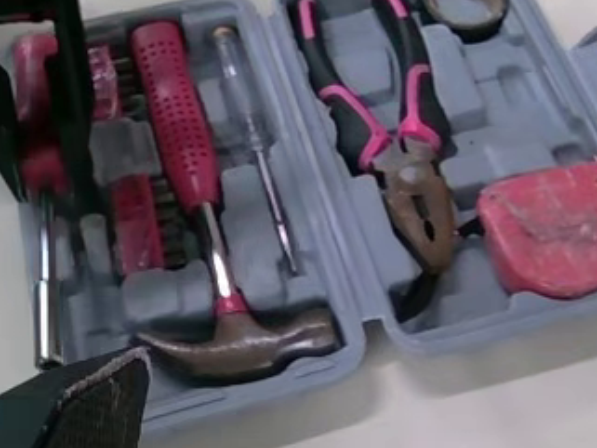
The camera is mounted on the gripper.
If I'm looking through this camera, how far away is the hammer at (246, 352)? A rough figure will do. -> 28 cm
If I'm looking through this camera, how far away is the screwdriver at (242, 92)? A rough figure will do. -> 33 cm
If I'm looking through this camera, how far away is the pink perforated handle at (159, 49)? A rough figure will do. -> 34 cm
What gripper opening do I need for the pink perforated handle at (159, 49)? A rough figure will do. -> 2 cm
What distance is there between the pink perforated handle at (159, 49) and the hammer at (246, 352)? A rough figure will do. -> 16 cm
